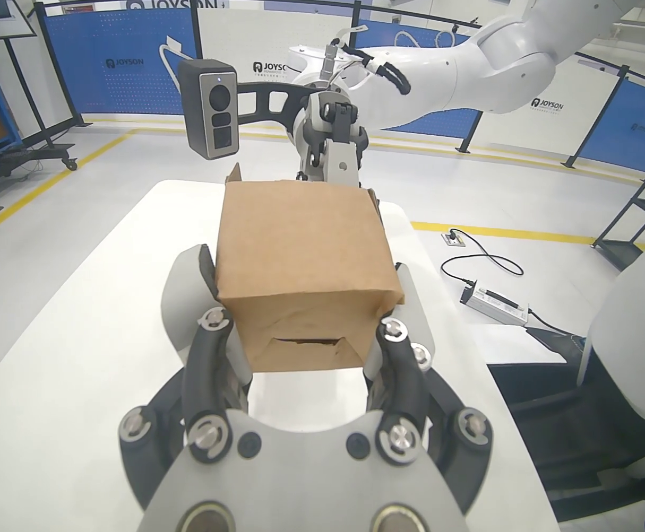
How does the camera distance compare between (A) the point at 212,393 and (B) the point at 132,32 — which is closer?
(A) the point at 212,393

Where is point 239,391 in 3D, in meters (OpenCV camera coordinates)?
(-0.028, 0.043, 0.084)

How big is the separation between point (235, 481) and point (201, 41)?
323.5cm

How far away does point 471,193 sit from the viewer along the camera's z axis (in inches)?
86.65

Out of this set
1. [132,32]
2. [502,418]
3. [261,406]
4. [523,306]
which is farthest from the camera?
[132,32]

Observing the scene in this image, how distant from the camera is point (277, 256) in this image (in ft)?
0.354

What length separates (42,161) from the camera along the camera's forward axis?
184.9 centimetres

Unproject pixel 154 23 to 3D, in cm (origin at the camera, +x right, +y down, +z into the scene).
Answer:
(-152.4, -222.6, 205.3)

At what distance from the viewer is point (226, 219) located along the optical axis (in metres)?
0.121

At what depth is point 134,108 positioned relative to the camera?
8.279ft

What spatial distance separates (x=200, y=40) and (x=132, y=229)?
280.7 centimetres

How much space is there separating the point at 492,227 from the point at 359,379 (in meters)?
1.964

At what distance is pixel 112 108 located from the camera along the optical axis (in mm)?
2497

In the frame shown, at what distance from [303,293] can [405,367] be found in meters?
0.043

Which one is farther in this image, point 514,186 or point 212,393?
point 514,186

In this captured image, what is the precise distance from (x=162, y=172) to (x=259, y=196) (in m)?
2.246

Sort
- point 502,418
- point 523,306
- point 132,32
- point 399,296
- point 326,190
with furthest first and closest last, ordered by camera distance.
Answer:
point 132,32 → point 523,306 → point 502,418 → point 326,190 → point 399,296

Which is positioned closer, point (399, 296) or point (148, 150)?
point (399, 296)

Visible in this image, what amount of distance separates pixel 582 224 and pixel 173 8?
390.9 centimetres

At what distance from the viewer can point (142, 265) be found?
1.245ft

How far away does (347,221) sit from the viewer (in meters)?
0.127

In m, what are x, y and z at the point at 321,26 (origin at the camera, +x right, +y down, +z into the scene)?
(0.002, -2.154, 2.185)

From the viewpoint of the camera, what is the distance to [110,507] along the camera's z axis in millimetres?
176
